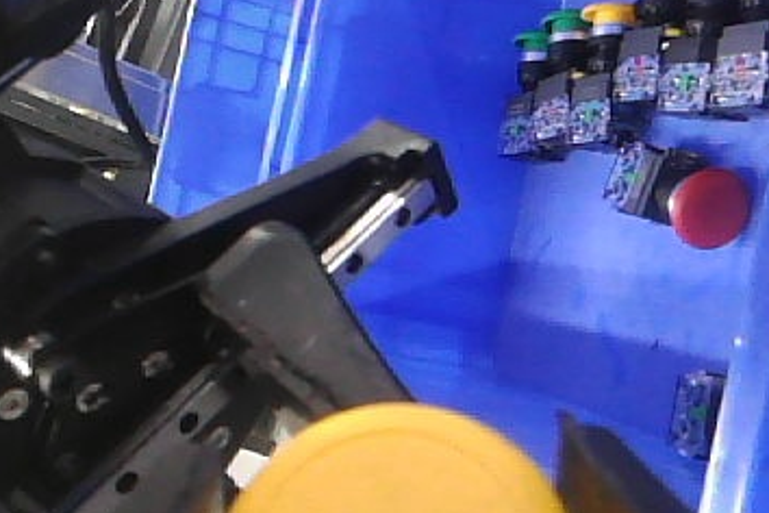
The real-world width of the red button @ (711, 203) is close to 0.038 meters.
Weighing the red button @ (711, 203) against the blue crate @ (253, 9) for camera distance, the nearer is the red button.
